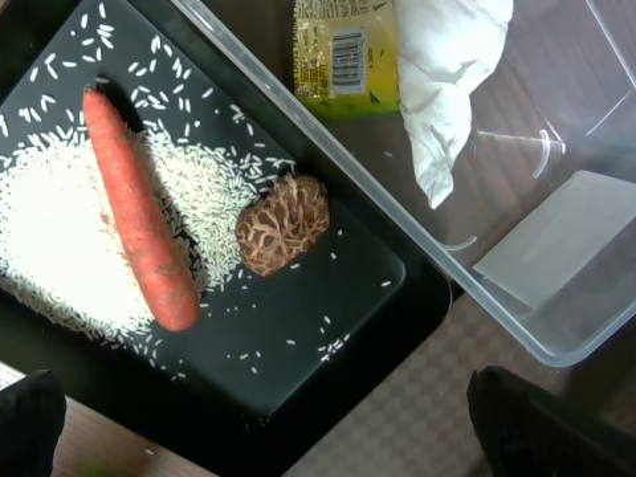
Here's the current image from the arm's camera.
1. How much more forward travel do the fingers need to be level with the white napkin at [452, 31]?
About 17.2cm along the axis.
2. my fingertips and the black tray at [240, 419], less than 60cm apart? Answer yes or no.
Yes.
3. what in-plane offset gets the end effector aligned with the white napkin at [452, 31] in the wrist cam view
That's 9.4cm to the right and 7.2cm up.
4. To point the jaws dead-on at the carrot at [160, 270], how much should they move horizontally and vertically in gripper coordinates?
Move 5.6cm to the left and 4.4cm down.
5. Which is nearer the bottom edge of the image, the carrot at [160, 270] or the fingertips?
The fingertips are nearer the bottom of the image than the carrot at [160, 270].
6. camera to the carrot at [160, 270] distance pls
22.9cm from the camera.
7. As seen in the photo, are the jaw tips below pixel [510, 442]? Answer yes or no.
No.
